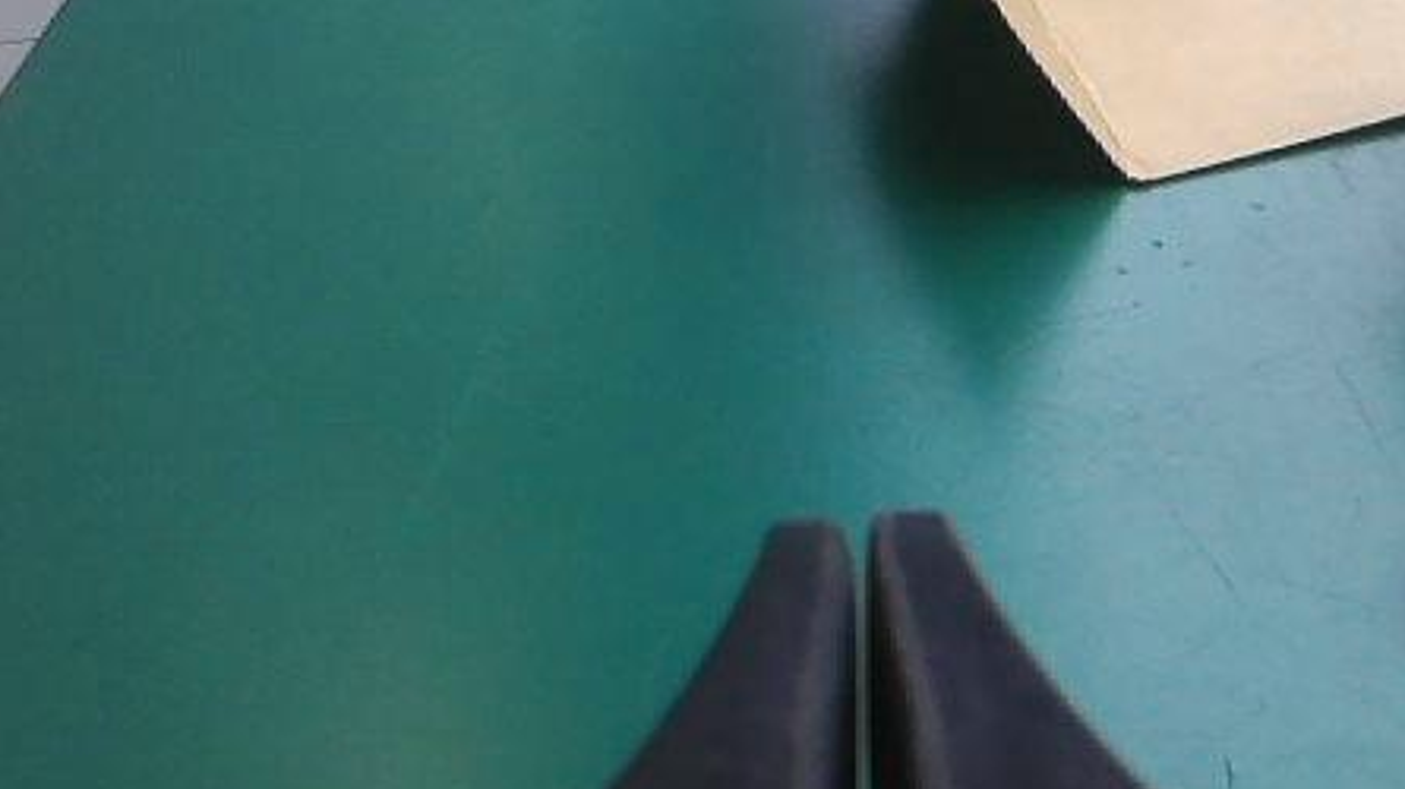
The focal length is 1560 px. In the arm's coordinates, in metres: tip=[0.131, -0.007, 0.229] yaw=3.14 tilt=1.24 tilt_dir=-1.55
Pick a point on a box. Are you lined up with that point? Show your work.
Box: pixel (1236, 17)
Going straight down, the gripper lands: below the picture
Error right in the picture: about 0.107 m
Error up in the picture: about 0.325 m
Picture right, in the arm's axes = (cos(yaw), sin(yaw)) = (cos(3.14), sin(3.14)) = (-1.000, 0.002)
Picture up, in the arm's axes = (-sin(yaw), cos(yaw)) = (-0.002, -1.000)
Move = error right * picture right + error up * picture up = 0.107 * (-1.000, 0.002) + 0.325 * (-0.002, -1.000) = (-0.108, -0.325) m
Target = tip + move = (0.131, -0.007) + (-0.108, -0.325) = (0.023, -0.332) m
Distance to move = sqrt((-0.108)^2 + (-0.325)^2) = 0.342 m
Lined up (within 0.02 m)? 0.342 >= 0.02, so no
